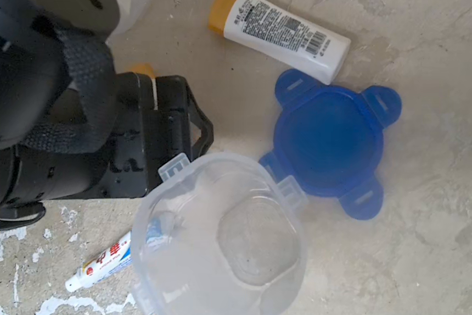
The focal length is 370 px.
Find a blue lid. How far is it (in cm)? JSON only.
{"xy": [332, 120], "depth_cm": 30.0}
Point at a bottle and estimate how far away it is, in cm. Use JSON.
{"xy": [248, 20], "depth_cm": 30.7}
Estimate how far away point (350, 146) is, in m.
0.294
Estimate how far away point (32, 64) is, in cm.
11.1
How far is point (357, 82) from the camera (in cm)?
30.9
